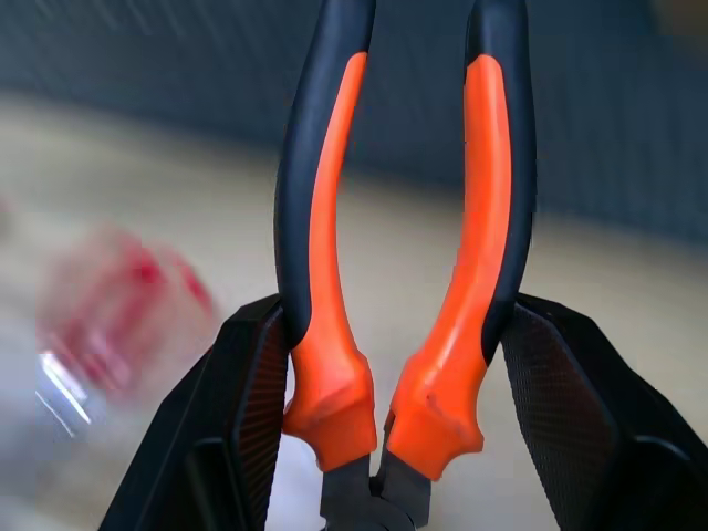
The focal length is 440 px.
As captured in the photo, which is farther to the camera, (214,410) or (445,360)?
(445,360)

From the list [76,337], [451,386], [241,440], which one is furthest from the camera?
[76,337]

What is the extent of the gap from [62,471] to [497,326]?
0.230 m

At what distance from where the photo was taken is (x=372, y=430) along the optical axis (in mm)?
86

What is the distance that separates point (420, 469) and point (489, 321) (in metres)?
0.032

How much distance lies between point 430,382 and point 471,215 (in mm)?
34

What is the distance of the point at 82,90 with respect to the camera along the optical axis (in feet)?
1.159

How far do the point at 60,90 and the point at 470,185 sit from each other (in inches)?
15.88

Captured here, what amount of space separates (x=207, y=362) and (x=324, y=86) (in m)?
0.057

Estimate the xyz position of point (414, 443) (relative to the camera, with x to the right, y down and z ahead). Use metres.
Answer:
(0.013, 0.034, 0.084)

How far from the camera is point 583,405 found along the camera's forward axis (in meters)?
0.065

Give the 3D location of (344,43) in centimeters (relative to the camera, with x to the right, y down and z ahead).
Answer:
(-0.1, -4.5, 8.8)

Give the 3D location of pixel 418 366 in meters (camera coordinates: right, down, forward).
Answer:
(0.014, 0.020, 0.087)

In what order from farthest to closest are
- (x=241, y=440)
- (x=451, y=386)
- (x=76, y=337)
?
(x=76, y=337) > (x=451, y=386) > (x=241, y=440)

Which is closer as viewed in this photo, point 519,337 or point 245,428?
point 245,428

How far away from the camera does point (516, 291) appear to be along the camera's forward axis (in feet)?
0.284

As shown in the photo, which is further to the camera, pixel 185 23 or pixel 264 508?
pixel 185 23

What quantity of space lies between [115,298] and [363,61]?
0.229 meters

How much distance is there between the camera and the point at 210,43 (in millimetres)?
273

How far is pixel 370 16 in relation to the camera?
0.296ft

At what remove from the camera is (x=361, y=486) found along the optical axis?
85mm

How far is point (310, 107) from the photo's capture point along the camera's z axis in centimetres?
8.8

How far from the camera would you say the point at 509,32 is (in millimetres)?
87
